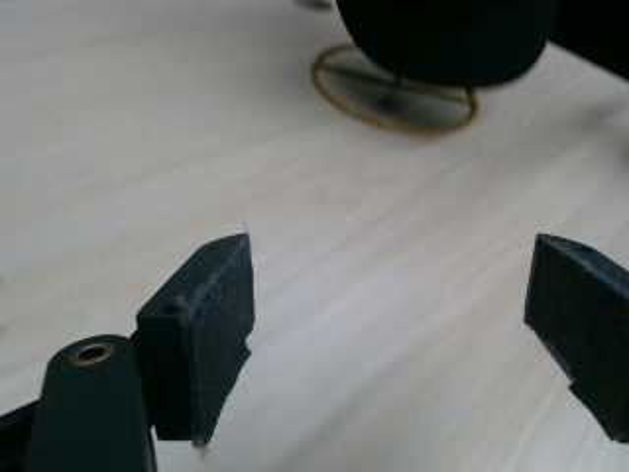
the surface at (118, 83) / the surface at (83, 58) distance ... 1.9 in.
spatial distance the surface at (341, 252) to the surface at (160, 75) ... 8.6 in.
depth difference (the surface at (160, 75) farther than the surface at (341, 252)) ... 4.0 in.
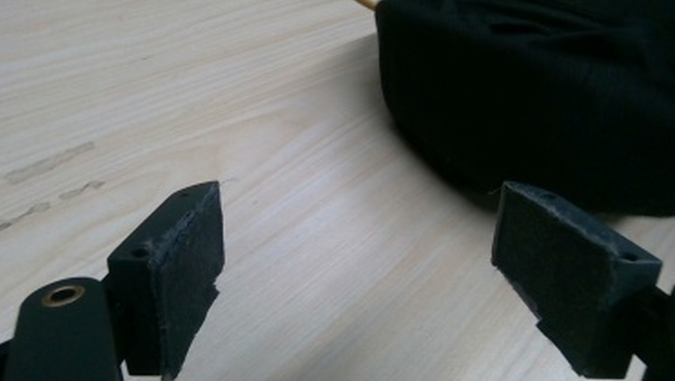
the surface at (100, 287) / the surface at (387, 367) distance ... 4.8 in.
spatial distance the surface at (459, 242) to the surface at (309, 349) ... 3.7 in.
